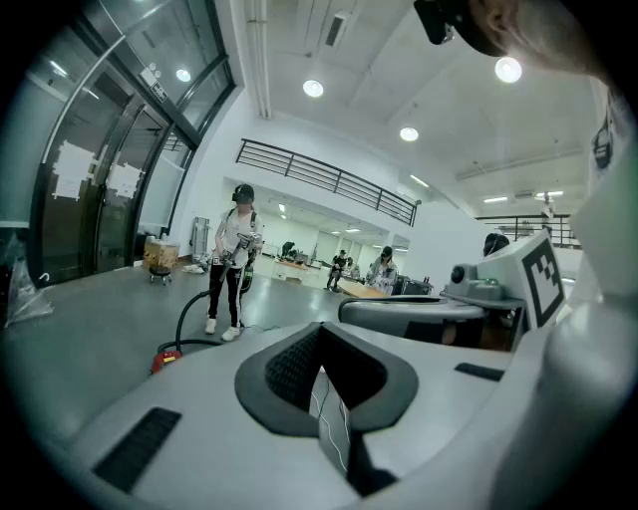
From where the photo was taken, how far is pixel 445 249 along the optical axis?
3.999m

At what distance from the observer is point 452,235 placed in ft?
12.727

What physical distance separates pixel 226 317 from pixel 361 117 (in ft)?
20.439

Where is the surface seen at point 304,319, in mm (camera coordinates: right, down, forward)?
(-257, 1120, 2379)

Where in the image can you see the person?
(239, 260)

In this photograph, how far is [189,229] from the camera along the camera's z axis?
281.8 centimetres

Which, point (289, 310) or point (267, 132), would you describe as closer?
point (289, 310)

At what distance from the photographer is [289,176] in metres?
4.116

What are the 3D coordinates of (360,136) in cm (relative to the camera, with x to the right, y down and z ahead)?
(139.6, -400.2, 436.9)

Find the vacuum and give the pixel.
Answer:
(166,357)

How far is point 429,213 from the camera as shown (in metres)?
4.771

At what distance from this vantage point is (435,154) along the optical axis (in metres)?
4.407

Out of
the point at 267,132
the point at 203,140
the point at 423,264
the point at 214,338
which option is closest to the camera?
the point at 214,338

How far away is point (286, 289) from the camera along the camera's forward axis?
367.2cm

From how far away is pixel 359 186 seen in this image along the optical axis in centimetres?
481.1

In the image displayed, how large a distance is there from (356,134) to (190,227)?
18.540ft

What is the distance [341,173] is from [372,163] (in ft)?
4.687

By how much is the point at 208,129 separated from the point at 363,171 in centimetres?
470.9
